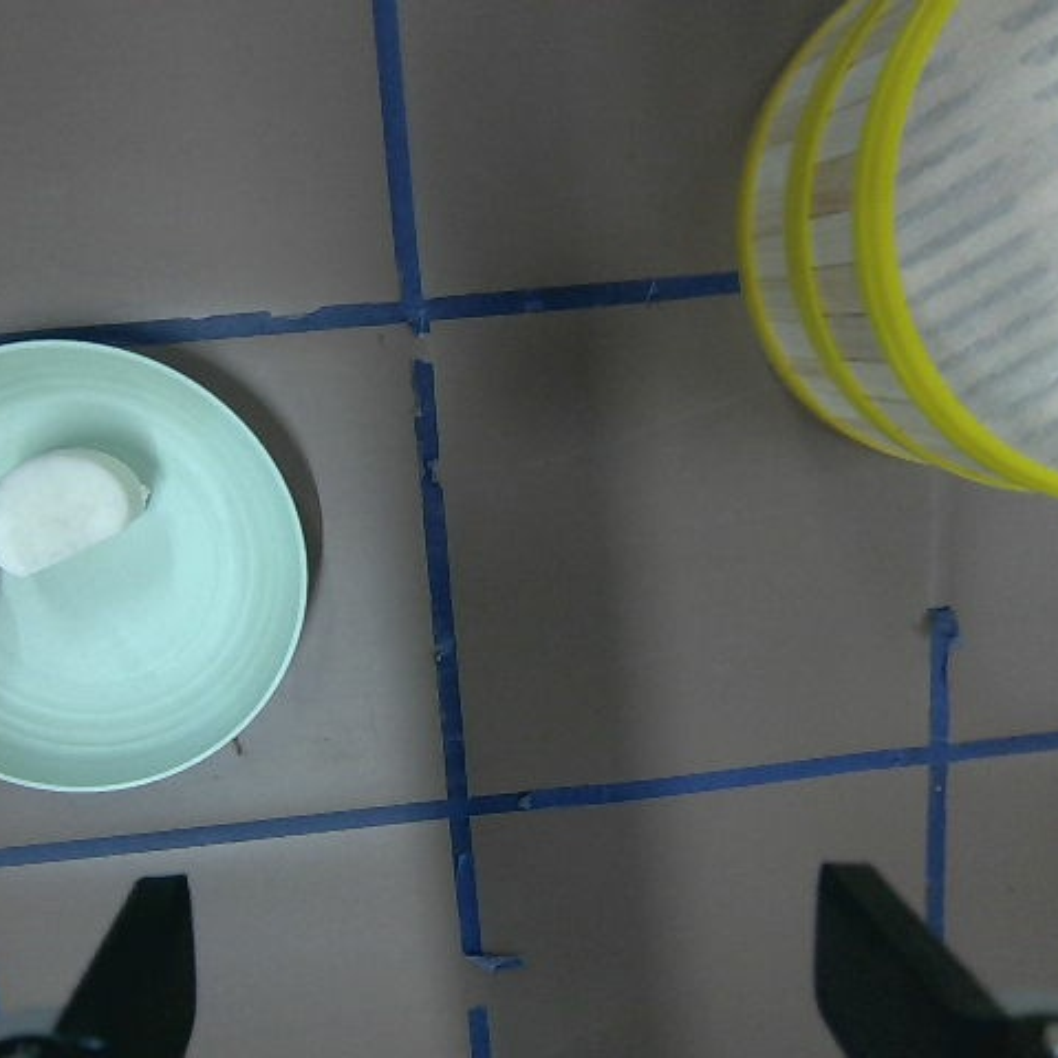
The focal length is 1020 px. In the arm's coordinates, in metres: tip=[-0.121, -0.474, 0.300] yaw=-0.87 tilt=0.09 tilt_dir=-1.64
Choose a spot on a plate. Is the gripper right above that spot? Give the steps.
Plate: pixel (106, 671)
Where the gripper would land: (406, 540)
Offset right in the image: about -0.140 m
Offset up in the image: about -0.056 m
Image right, in the arm's axes = (cos(yaw), sin(yaw)) = (cos(-0.87), sin(-0.87)) = (0.645, -0.764)
Image up, in the arm's axes = (-sin(yaw), cos(yaw)) = (0.764, 0.645)
Move = offset right * image right + offset up * image up = -0.140 * (0.645, -0.764) + (-0.056) * (0.764, 0.645) = (-0.133, 0.071) m
New position = tip + move = (-0.121, -0.474) + (-0.133, 0.071) = (-0.254, -0.403) m
Distance to move = sqrt((-0.133)^2 + 0.071^2) = 0.151 m
Lined up (within 0.02 m)? 0.151 >= 0.02, so no
